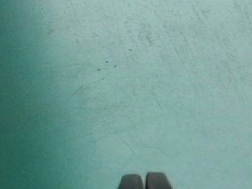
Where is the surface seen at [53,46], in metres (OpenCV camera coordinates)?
(-0.075, -0.050, 0.401)

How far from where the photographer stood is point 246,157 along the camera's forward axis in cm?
31.7

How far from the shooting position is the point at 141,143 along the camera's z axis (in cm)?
32.8

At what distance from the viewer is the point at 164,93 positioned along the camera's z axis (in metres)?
0.361

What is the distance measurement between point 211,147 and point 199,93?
59mm

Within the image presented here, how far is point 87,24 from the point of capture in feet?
1.382

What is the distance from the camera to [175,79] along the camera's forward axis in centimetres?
37.1

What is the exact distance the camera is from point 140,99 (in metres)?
0.357

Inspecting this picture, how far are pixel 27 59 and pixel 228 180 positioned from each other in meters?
0.227

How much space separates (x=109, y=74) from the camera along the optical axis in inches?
14.82

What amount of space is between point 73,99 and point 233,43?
0.587ft

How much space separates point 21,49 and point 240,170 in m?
0.247

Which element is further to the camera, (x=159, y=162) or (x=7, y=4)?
(x=7, y=4)

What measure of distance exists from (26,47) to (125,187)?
32.1 centimetres

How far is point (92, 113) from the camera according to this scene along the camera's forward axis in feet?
1.143

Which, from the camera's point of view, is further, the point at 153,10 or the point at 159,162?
the point at 153,10

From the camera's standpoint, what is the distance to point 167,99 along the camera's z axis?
0.356 m

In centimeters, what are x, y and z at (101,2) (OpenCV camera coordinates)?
(-2.8, -10.6, 44.2)

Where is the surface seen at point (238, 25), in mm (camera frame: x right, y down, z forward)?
(125, -76, 417)

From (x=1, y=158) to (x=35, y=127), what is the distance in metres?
0.039
